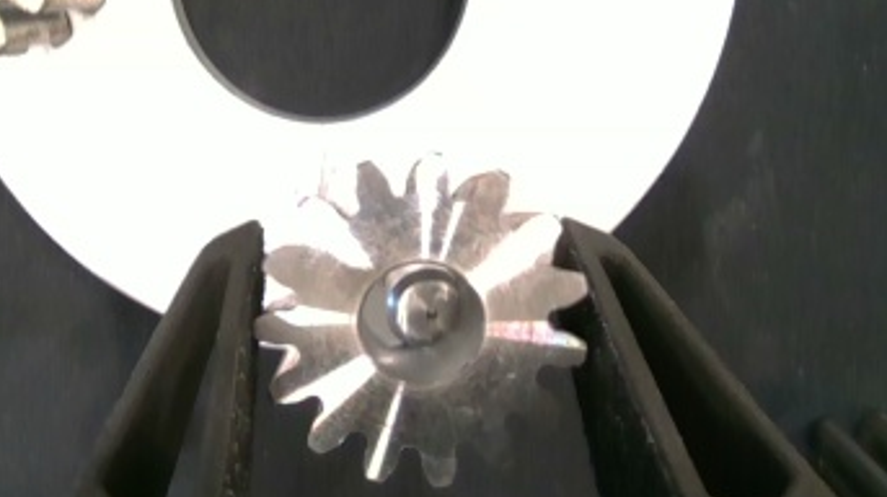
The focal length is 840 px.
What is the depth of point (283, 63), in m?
0.151
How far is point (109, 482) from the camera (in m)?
0.079
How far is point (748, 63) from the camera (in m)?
0.146
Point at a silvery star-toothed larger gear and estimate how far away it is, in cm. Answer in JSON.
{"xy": [417, 286], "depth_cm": 10.3}
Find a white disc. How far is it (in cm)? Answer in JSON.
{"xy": [143, 161], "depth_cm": 15.4}
